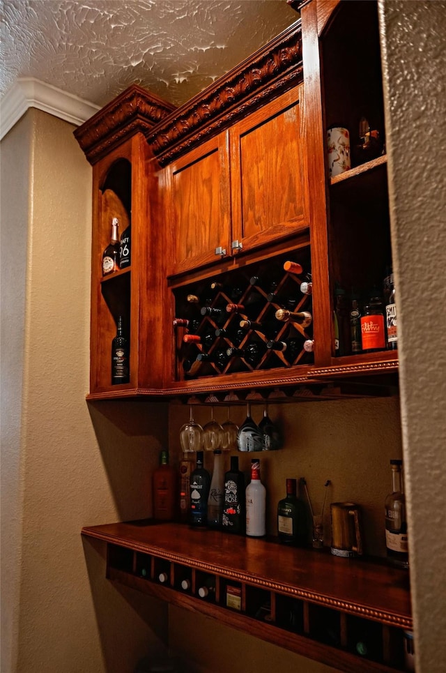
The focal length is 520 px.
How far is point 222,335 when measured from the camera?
1.92 metres

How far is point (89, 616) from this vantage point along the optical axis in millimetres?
2176

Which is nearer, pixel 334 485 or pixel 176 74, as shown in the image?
pixel 334 485

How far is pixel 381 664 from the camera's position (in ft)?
4.15

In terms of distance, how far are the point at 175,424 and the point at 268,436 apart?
74cm

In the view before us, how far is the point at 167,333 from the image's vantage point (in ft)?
7.04

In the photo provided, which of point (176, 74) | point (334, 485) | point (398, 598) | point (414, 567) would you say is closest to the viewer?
point (414, 567)

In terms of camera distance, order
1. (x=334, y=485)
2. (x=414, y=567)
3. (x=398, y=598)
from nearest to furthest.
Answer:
(x=414, y=567)
(x=398, y=598)
(x=334, y=485)

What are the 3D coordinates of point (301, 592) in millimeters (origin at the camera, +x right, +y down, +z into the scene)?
(206, 672, 1367)

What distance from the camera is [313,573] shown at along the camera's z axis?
1.51 meters

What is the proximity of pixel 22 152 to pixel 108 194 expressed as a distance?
16.0 inches

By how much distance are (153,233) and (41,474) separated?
1.09 m

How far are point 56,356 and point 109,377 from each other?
0.24 m

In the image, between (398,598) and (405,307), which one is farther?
(398,598)

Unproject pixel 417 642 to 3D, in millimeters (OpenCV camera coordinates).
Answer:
(165, 260, 443)

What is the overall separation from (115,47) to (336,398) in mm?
1562

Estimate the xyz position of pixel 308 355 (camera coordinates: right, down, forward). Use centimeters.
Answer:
(28, 6, 170)

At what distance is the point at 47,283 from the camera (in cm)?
224

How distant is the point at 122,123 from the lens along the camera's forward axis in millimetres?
2221

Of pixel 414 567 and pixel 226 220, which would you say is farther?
pixel 226 220

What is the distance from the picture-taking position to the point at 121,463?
2.38m

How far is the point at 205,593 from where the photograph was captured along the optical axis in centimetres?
171

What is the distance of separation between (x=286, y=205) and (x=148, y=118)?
0.86 meters
